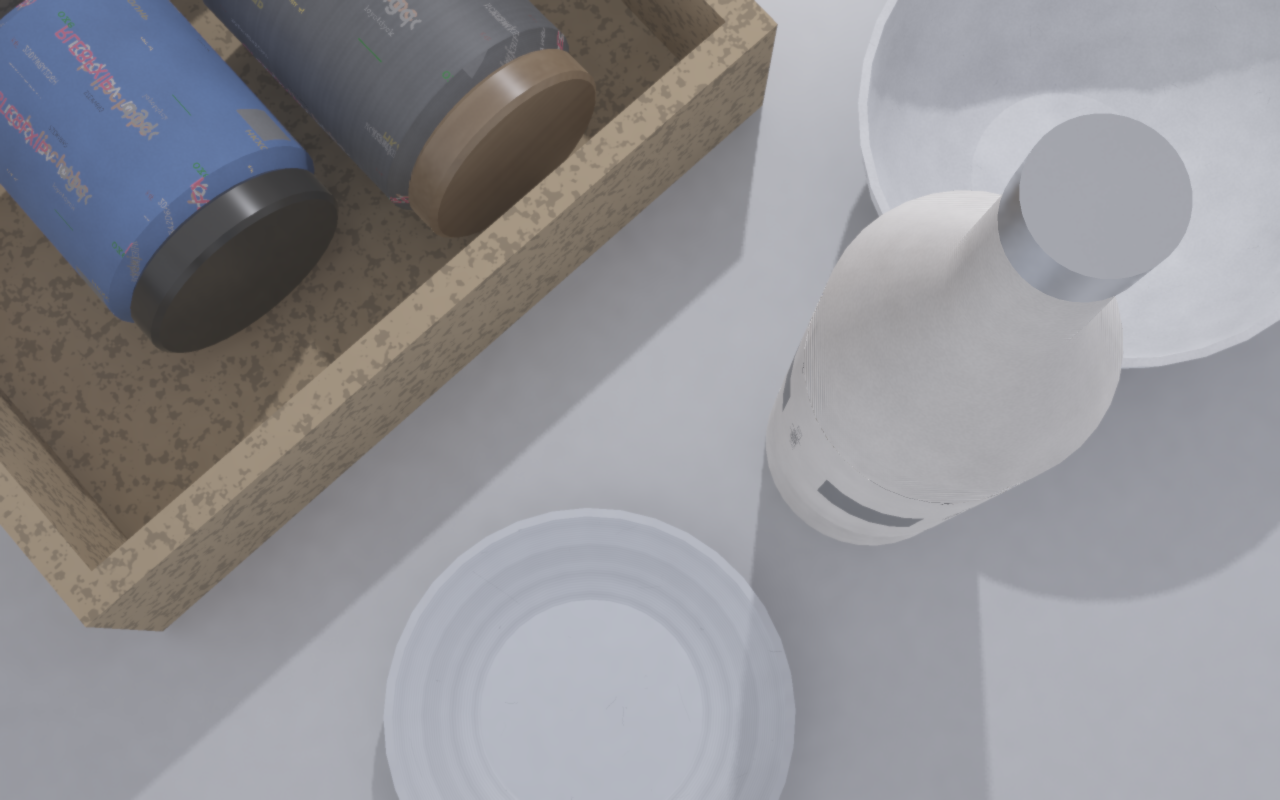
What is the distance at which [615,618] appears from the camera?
543 mm

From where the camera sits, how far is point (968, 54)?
56.5 cm

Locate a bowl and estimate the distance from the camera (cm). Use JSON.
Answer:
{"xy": [1080, 57], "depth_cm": 57.3}

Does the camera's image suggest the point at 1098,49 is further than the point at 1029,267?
Yes

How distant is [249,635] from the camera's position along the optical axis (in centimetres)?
54.7

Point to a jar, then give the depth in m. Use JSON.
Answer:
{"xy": [155, 168], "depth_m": 0.484}

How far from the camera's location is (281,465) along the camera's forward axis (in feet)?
1.610

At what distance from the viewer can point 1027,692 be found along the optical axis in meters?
0.540

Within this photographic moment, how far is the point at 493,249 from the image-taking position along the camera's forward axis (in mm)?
493

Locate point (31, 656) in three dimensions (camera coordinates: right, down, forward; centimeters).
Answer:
(-22.2, 9.4, 54.7)

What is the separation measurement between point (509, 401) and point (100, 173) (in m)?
0.164

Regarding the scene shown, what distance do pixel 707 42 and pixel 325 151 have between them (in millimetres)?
162

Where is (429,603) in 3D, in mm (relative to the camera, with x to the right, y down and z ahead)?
(-74, 72, 526)

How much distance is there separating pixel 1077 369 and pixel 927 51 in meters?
0.250

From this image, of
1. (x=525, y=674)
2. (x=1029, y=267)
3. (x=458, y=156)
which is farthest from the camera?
(x=525, y=674)

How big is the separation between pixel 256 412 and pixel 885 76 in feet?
0.857

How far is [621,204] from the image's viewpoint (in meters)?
0.543

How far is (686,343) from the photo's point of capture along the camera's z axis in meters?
0.564

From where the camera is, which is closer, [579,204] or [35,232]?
[579,204]
